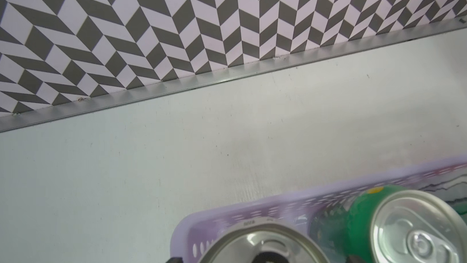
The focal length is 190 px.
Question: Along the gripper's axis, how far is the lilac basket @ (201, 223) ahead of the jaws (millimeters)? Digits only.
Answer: 37

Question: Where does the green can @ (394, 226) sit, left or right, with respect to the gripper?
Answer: right

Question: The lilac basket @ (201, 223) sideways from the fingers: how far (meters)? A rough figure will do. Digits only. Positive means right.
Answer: -0.04

